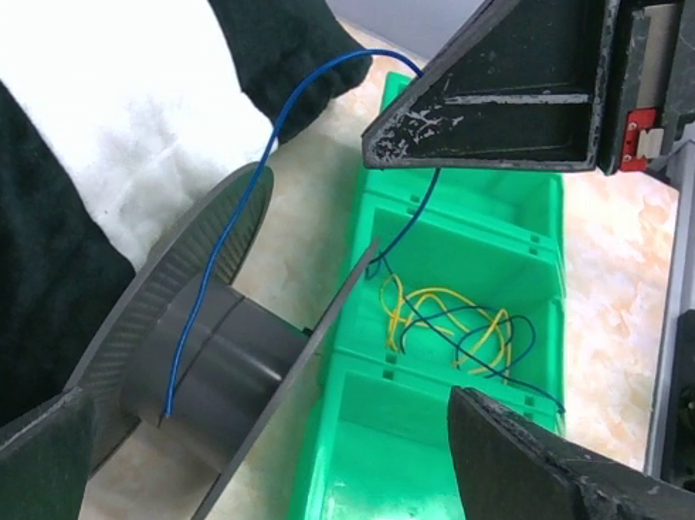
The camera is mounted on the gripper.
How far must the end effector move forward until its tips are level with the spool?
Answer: 3.5 inches
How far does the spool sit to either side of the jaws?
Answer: Left 0.5 inches
